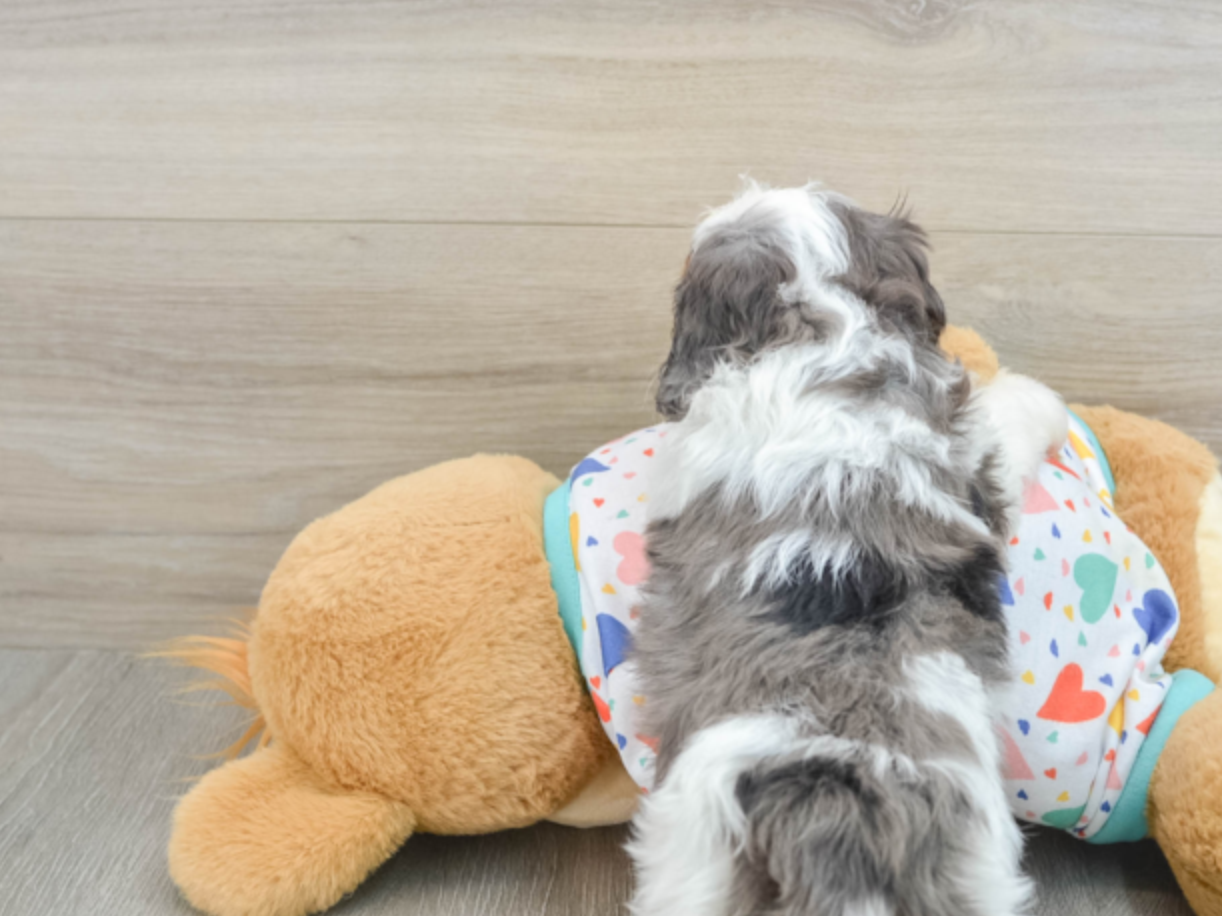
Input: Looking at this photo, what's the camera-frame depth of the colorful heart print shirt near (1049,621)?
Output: 25.2 in
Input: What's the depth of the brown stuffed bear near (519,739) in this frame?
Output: 26.5 in
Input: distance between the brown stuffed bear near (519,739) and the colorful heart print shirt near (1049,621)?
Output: 8.5 in
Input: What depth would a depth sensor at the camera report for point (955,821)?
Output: 21.3 in
